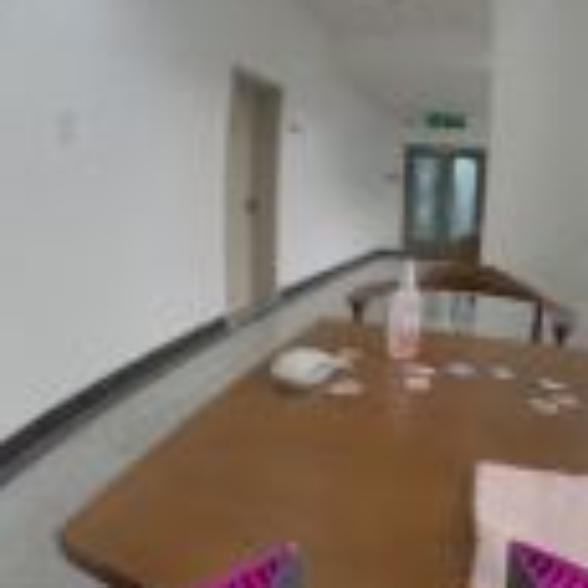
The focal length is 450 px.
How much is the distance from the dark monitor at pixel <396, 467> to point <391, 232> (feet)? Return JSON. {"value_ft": null}
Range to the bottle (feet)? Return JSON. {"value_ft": 2.2}
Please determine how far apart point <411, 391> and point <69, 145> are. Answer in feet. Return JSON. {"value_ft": 7.0}
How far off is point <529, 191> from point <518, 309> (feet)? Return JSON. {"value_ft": 1.7}
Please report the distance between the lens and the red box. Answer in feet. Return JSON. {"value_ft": null}
